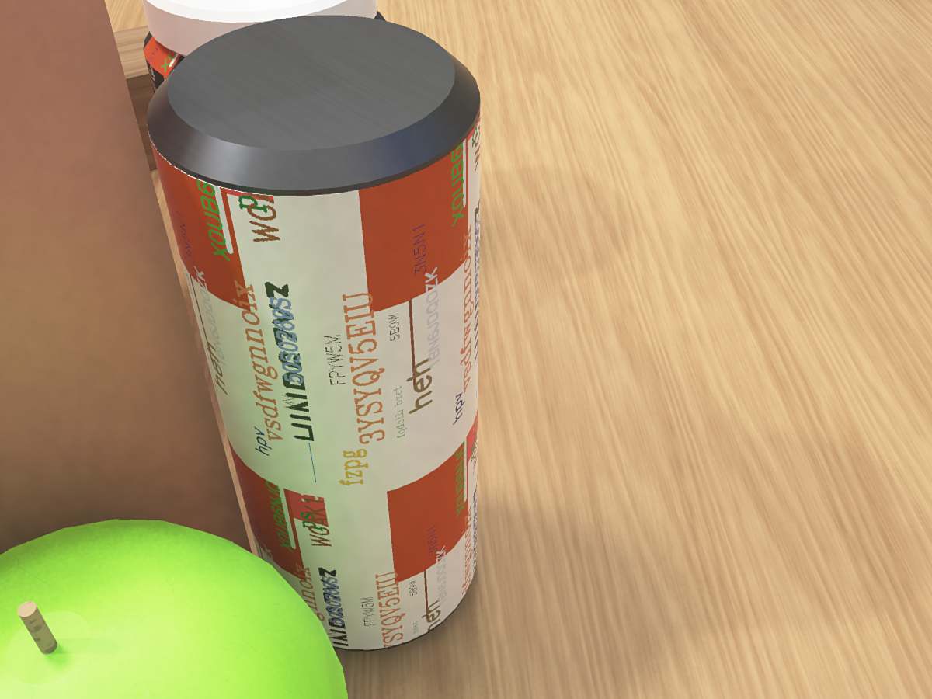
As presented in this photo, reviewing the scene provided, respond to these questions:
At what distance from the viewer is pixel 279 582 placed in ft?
0.560

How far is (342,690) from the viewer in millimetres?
168

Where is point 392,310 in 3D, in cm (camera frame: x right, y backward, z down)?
(-1.2, -15.2, -0.6)

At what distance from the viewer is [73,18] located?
5.27 inches

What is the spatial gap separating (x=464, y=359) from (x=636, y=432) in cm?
11.2

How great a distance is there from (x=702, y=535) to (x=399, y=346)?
0.411ft

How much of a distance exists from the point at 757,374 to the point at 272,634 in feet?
0.612

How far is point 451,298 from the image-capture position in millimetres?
161

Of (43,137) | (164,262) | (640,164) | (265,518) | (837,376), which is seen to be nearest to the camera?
(43,137)

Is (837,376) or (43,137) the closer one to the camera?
(43,137)

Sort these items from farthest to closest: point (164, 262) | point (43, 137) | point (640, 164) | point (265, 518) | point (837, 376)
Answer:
point (640, 164) > point (837, 376) > point (265, 518) > point (164, 262) > point (43, 137)

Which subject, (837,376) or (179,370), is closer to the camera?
(179,370)

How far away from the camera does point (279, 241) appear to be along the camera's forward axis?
0.457 ft

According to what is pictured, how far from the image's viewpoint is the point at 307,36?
0.160m

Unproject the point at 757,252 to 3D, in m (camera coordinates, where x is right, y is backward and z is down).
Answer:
(0.104, -0.336, -0.034)

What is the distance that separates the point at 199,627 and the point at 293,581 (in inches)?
2.34

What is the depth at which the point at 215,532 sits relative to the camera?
0.215 meters

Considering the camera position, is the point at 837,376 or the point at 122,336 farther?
the point at 837,376

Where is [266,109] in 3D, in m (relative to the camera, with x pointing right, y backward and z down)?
(-0.030, -0.142, -0.036)

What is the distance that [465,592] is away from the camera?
22.8cm

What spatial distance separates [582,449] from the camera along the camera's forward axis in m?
0.269

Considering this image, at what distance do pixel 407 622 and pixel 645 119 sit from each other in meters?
0.265

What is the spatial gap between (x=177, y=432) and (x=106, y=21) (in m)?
0.084
